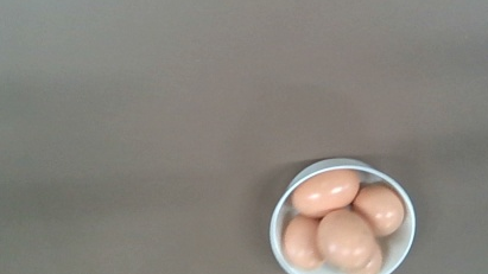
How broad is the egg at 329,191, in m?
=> Approximately 0.031 meters.
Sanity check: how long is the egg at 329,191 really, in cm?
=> It's about 5.9 centimeters long.
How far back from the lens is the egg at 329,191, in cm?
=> Depth: 37.7 centimeters.
